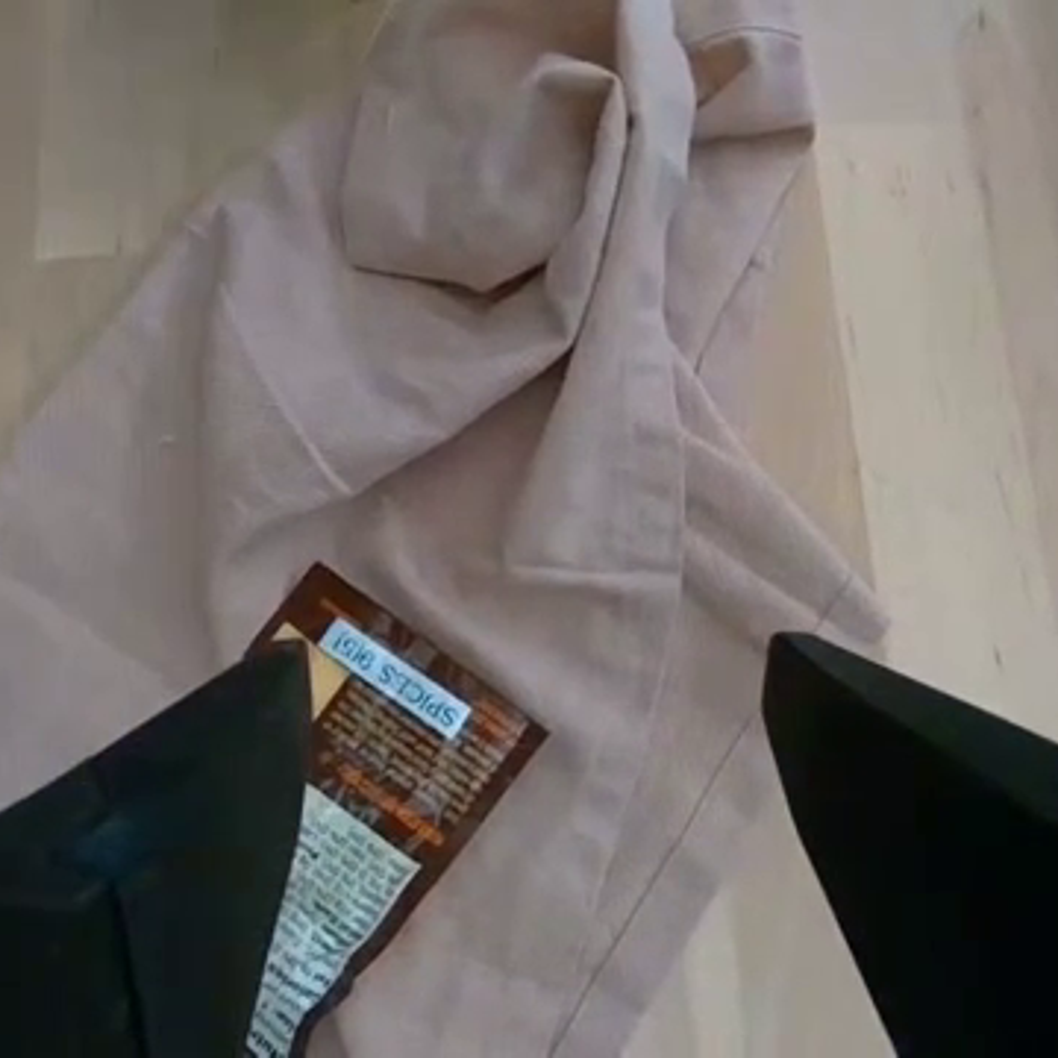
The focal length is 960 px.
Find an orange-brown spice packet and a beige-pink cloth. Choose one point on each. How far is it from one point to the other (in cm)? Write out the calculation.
Orange-brown spice packet: at (371, 794), depth ≈ 24.0 cm
Beige-pink cloth: at (504, 386), depth ≈ 24.6 cm
Offset across the image ≈ 10.9 cm
Depth offset = 24.6 - 24.0 = 0.6 cm
Straight-line distance = √(offset across the image² + depth offset²) = √(10.9² + 0.6²) = 10.9 cm
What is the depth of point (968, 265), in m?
0.278
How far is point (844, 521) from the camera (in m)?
0.264
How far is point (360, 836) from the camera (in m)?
0.239
